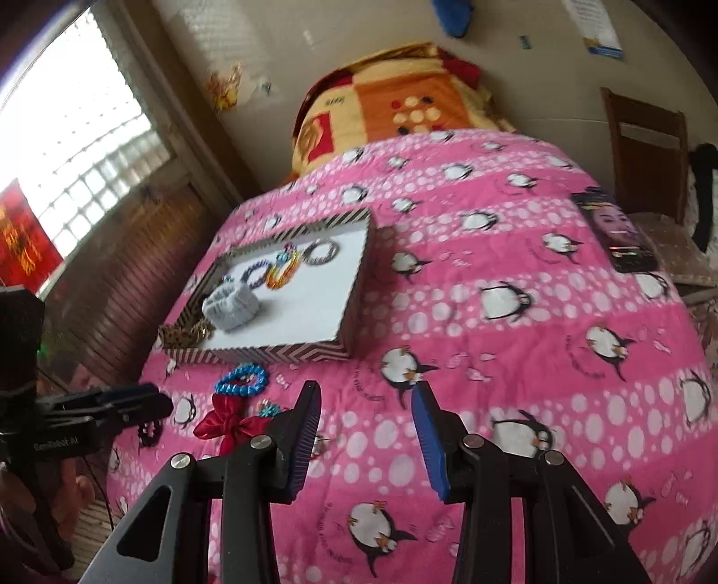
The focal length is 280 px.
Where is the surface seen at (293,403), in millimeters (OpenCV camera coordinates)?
(-66, 82, 255)

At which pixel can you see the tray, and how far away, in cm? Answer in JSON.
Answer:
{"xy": [354, 292], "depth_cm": 27.4}

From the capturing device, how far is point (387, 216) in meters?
0.405

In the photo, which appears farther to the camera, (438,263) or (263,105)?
(263,105)

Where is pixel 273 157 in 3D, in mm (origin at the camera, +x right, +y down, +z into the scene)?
(-311, -571, 827)

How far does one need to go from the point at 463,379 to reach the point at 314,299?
0.672 ft

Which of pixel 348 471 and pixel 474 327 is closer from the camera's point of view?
pixel 348 471

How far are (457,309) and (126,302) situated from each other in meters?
0.706

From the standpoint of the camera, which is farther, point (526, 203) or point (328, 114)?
point (328, 114)

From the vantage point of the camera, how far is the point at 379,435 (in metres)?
0.207

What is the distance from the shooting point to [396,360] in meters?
0.245

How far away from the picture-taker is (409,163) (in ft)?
1.499

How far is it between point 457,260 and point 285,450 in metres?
0.277

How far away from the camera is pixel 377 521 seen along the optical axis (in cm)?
16.1

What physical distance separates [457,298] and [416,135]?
422mm

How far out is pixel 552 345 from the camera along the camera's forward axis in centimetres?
19.4

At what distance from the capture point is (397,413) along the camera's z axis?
213 millimetres

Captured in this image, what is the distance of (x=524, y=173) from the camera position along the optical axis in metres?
0.333
